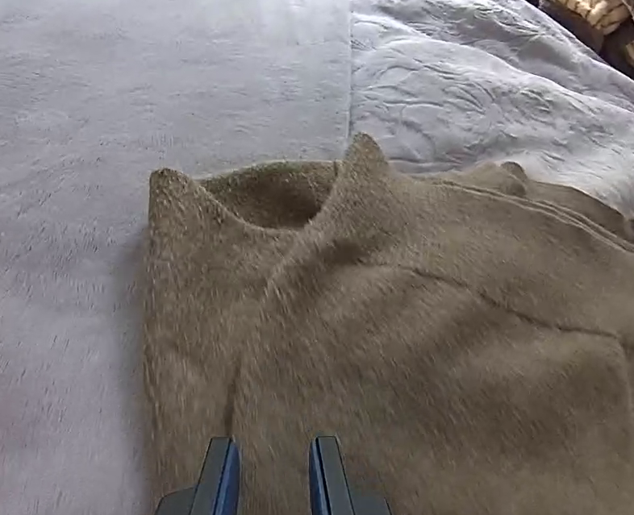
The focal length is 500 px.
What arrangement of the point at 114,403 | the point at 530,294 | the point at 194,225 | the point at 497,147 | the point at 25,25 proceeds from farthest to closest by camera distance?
1. the point at 497,147
2. the point at 25,25
3. the point at 530,294
4. the point at 194,225
5. the point at 114,403

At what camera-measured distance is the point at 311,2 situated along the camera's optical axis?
1.203 ft

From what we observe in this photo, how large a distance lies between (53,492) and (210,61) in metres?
0.238

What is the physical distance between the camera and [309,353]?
149mm

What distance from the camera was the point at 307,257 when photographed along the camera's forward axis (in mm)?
172

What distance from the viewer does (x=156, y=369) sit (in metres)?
0.135

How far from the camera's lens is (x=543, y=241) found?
23.0 cm

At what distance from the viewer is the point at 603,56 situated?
1.834 feet

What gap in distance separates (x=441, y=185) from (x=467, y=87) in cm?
13.4

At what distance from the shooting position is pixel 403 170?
262 mm

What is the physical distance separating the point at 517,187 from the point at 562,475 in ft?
0.500

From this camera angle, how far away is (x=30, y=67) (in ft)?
0.714

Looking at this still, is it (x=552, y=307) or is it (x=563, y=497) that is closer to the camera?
(x=563, y=497)

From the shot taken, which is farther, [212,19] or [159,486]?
[212,19]

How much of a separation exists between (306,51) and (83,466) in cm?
27.7

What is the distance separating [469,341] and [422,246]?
4.3 centimetres

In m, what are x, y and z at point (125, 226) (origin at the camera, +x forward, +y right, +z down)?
(0.183, -0.074, -0.013)

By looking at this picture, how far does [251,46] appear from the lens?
29.5 cm

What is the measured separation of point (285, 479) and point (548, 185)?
232 mm

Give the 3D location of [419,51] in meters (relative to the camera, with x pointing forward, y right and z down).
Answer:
(0.352, 0.079, -0.158)

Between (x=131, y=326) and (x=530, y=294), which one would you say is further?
(x=530, y=294)

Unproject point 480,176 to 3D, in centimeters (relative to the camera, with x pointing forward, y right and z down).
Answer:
(25.6, 8.7, -4.4)

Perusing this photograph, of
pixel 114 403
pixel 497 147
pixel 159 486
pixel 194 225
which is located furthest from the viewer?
pixel 497 147
